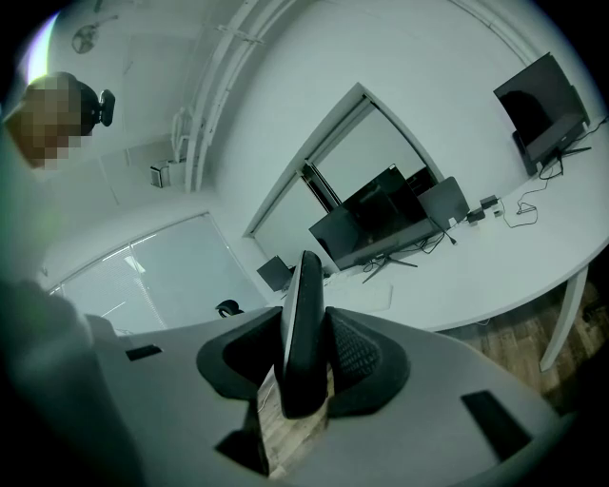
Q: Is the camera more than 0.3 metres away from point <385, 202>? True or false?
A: True
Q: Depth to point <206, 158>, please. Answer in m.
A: 1.91 metres
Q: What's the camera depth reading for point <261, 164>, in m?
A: 1.32 metres
